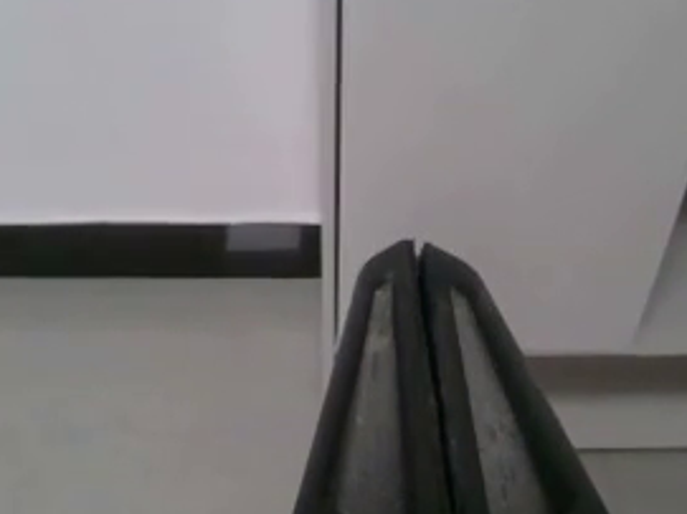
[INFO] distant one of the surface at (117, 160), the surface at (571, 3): surface at (117, 160)
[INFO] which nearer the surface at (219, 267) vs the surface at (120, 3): surface at (120, 3)
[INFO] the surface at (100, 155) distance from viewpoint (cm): 70.3
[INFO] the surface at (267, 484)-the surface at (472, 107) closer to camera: surface at (472, 107)
